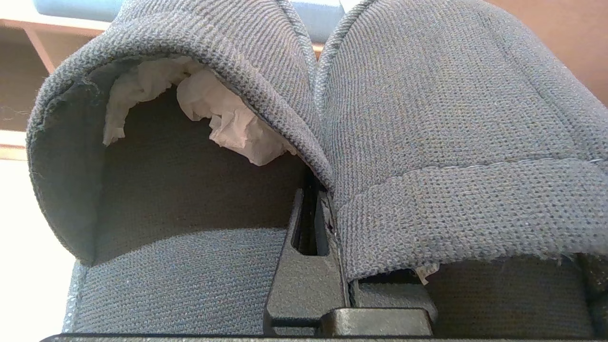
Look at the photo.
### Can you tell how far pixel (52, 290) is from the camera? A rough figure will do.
680 millimetres

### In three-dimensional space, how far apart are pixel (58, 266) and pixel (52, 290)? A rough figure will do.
57 millimetres

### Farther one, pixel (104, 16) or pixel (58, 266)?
pixel (58, 266)

